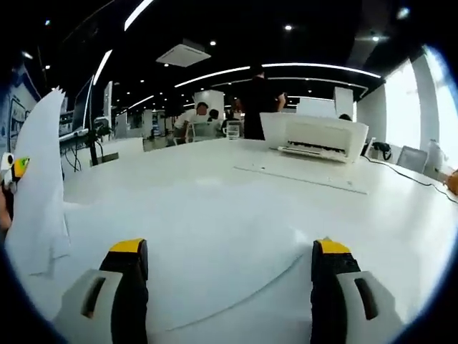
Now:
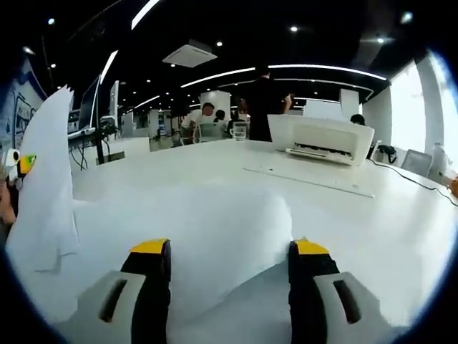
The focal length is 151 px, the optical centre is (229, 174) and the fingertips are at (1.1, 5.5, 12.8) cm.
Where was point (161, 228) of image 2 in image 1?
[149, 231]
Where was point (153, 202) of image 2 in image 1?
[143, 204]
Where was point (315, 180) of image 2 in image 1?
[309, 178]
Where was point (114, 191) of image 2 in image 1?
[106, 193]
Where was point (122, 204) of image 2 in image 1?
[112, 207]
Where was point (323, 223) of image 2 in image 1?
[317, 224]
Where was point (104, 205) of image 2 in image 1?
[97, 207]
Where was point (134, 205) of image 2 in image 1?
[124, 207]
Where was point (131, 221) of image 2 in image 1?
[120, 224]
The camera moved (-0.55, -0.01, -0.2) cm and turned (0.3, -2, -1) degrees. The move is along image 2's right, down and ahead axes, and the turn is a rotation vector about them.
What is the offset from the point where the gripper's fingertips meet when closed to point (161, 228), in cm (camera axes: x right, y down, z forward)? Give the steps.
In image 1: (149, 231)
Lens distortion: too large to triangulate
Depth by eye ≈ 13.7 cm
Right of the camera ≈ -7.0 cm
Down from the camera ≈ 5.5 cm
Offset = (right, down, depth) - fingertips = (-7.0, 5.5, 13.7) - (1.1, 5.5, 12.8) = (-8.1, 0.0, 0.9) cm
Would the fingertips close on that exact spot? no
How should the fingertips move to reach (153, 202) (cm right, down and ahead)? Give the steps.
In image 1: (143, 204)
Lens distortion: too large to triangulate
Depth by eye ≈ 18.8 cm
Right of the camera ≈ -10.5 cm
Down from the camera ≈ 3.9 cm
Offset = (right, down, depth) - fingertips = (-10.5, 3.9, 18.8) - (1.1, 5.5, 12.8) = (-11.6, -1.6, 6.0) cm
Would the fingertips close on that exact spot? no
